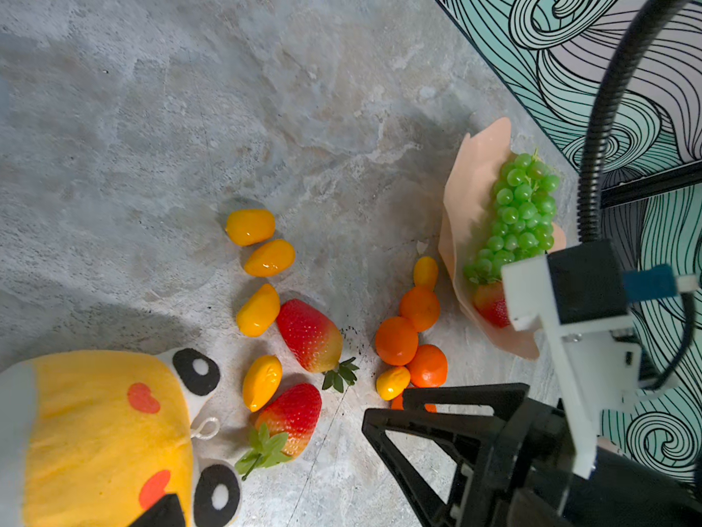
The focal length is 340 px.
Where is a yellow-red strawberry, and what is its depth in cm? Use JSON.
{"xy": [286, 423], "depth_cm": 23.7}
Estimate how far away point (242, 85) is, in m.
0.268
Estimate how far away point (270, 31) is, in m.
0.287
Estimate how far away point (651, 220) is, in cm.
73.8
